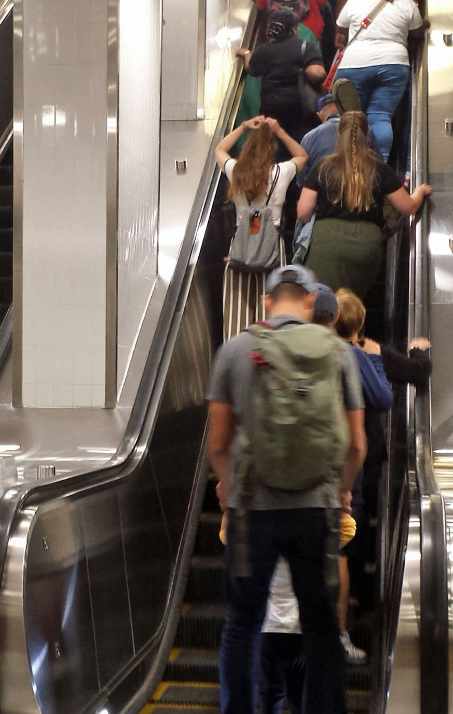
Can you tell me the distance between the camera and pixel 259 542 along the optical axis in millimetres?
3021

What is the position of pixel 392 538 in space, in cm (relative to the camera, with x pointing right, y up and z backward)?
(80, -88, -474)

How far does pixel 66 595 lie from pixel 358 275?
269cm

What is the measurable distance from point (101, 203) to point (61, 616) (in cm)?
266

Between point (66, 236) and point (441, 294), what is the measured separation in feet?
6.59

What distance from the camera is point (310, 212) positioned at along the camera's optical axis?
5.41m

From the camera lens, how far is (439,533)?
119 inches

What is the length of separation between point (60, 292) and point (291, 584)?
103 inches

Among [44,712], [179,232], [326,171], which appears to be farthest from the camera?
[179,232]

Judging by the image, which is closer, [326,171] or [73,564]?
[73,564]

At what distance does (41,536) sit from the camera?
3.15 m

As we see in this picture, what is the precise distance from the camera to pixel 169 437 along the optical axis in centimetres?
534

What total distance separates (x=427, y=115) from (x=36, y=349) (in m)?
3.43

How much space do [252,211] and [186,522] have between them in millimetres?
1861

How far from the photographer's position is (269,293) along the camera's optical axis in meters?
3.24

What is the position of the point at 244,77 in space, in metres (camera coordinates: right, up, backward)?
(0.16, 2.40, -8.56)

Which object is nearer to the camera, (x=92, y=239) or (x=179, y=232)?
(x=92, y=239)

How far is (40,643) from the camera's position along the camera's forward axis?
3.06 m

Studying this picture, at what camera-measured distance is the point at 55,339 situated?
5.31 m

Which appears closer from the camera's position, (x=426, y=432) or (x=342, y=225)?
(x=426, y=432)

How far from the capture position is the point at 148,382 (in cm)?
513

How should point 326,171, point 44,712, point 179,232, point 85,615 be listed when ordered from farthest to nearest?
1. point 179,232
2. point 326,171
3. point 85,615
4. point 44,712

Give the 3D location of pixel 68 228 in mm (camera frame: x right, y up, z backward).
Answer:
(-847, 690, -5321)
